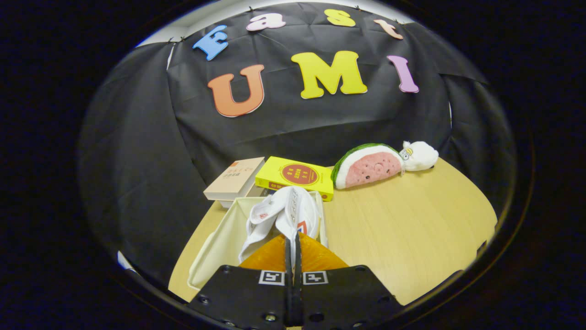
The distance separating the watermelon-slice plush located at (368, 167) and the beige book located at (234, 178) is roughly 18.5 inches.
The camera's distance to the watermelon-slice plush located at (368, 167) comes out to 18.3 inches.
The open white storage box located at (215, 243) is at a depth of 7.3 inches.
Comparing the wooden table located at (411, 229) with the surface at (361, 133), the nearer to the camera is the wooden table located at (411, 229).
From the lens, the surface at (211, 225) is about 15.7 inches away.
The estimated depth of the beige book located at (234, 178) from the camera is 19.4 inches.
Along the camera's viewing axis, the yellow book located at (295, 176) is 19.7 inches out.
